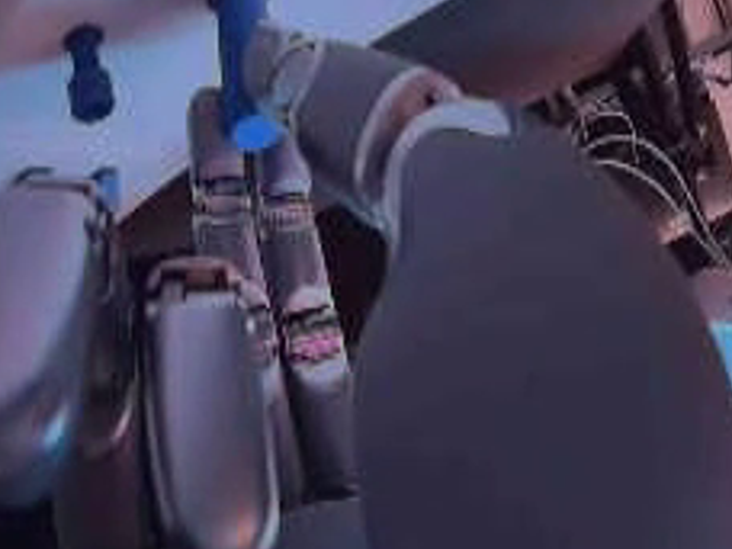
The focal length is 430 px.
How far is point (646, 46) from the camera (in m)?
0.49
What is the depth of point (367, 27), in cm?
20.4
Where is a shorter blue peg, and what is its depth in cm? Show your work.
Pixel: (88, 72)
Edge pixels: (84, 27), (94, 123)
Size in the image = sqrt((94 - 84)**2 + (123 - 27)**2) = 97 px
Real size ~ 2.3 cm
Distance = focal length * real size / size in the image = 430 * 2.3 / 97 = 10.2 cm
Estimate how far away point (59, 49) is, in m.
0.10
